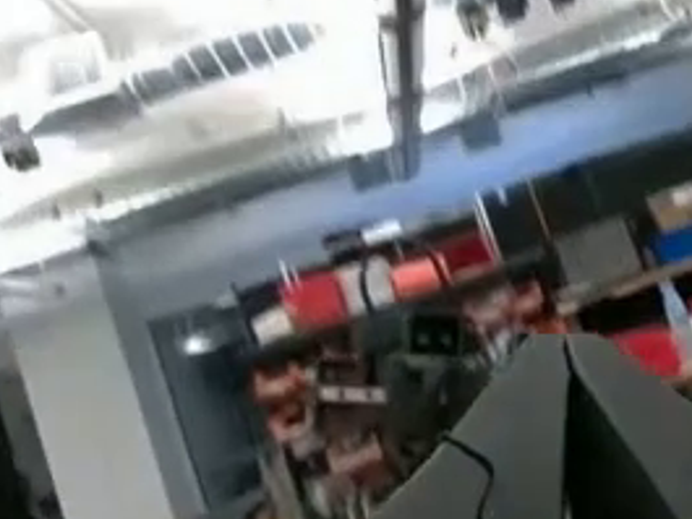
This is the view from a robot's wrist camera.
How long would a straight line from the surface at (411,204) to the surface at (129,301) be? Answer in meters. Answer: It's about 1.78 metres.
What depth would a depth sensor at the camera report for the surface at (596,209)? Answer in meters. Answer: The depth is 4.72 metres.
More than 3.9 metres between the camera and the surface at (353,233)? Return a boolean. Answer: True
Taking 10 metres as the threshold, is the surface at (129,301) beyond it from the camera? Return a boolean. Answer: False
